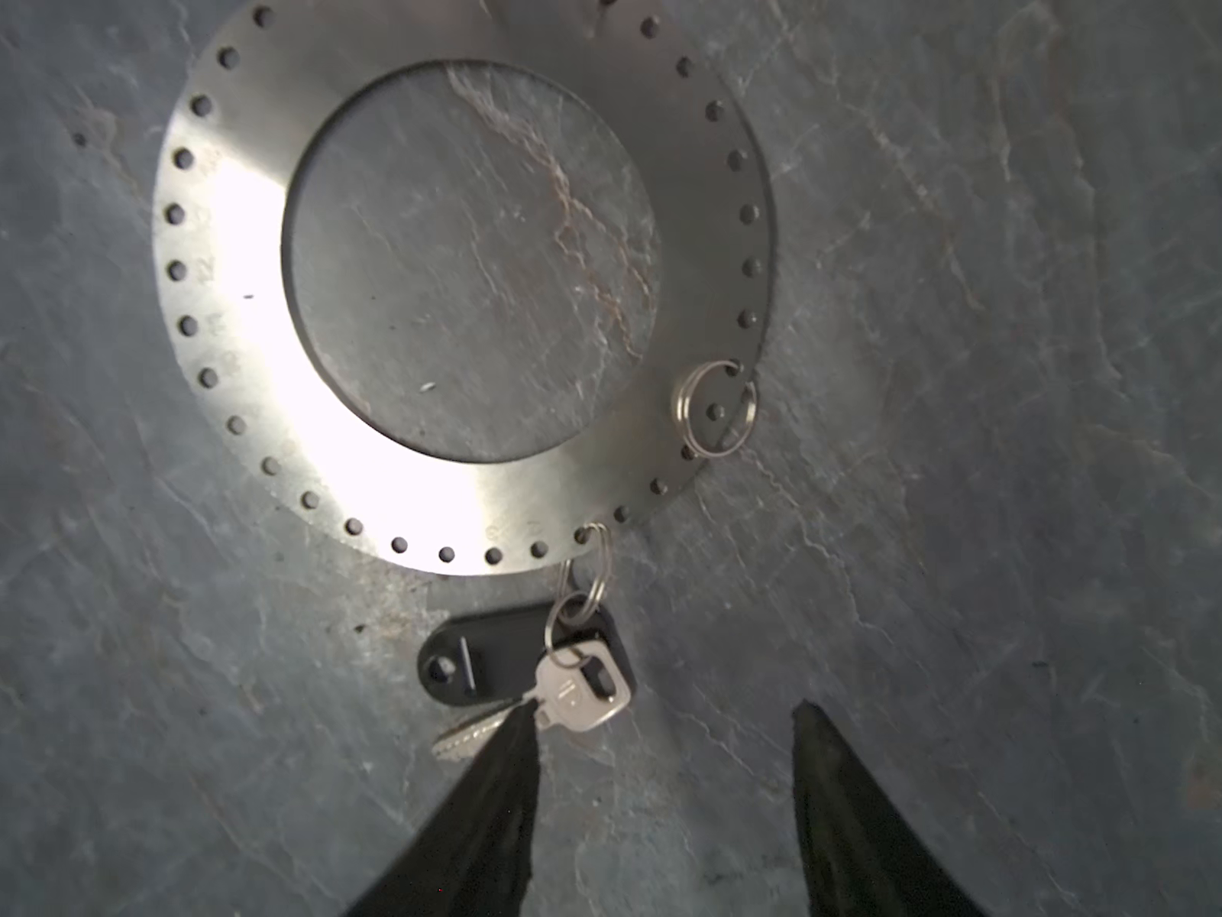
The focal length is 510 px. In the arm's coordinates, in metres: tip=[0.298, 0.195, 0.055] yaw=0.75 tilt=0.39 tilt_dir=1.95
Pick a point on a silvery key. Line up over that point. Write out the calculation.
Silvery key: at (582, 691)
Where the gripper would land: (639, 630)
Gap right in the picture ≈ -0.016 m
Gap up in the picture ≈ -0.014 m
Picture right, in the arm's axes = (cos(yaw), sin(yaw)) = (cos(0.75), sin(0.75)) = (0.732, 0.682)
Picture up, in the arm's axes = (-sin(yaw), cos(yaw)) = (-0.682, 0.732)
Move = gap right × picture right + gap up × picture up = -0.016 × (0.732, 0.682) + (-0.014) × (-0.682, 0.732) = (-0.002, -0.021) m
Goal = tip + move = (0.298, 0.195) + (-0.002, -0.021) = (0.296, 0.174) m
Length of the move = √((-0.002)² + (-0.021)²) = 0.021 m
Lined up before the move (within 0.02 m)? 0.021 ≥ 0.02, so no
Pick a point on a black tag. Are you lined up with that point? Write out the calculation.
Black tag: at (478, 659)
Where the gripper would land: (639, 630)
Gap right in the picture ≈ -0.042 m
Gap up in the picture ≈ -0.004 m
Picture right, in the arm's axes = (cos(yaw), sin(yaw)) = (cos(0.75), sin(0.75)) = (0.732, 0.682)
Picture up, in the arm's axes = (-sin(yaw), cos(yaw)) = (-0.682, 0.732)
Move = gap right × picture right + gap up × picture up = -0.042 × (0.732, 0.682) + (-0.004) × (-0.682, 0.732) = (-0.028, -0.032) m
Goal = tip + move = (0.298, 0.195) + (-0.028, -0.032) = (0.270, 0.163) m
Length of the move = √((-0.028)² + (-0.032)²) = 0.043 m
Lined up (within 0.02 m)? 0.043 ≥ 0.02, so no
